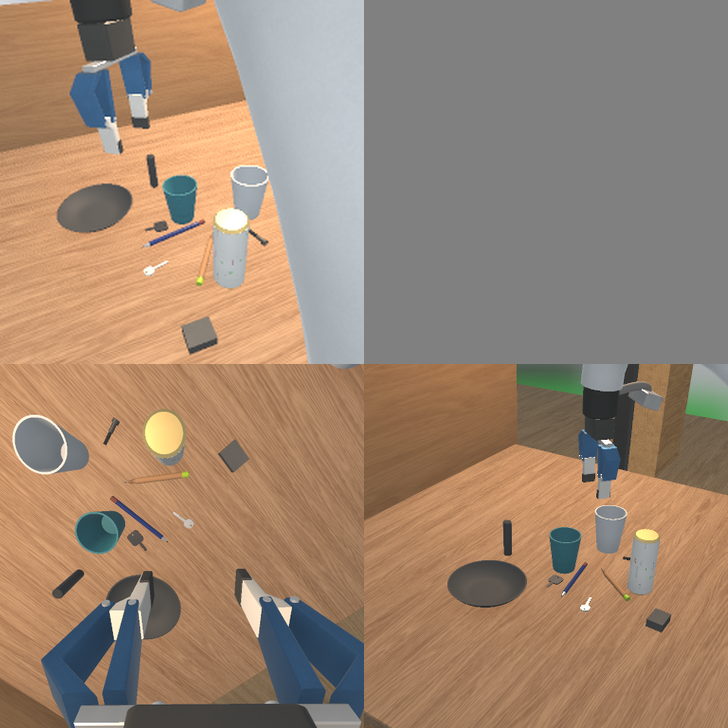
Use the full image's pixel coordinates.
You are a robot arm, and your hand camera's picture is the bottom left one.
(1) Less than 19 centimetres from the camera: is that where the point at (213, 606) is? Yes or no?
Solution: No
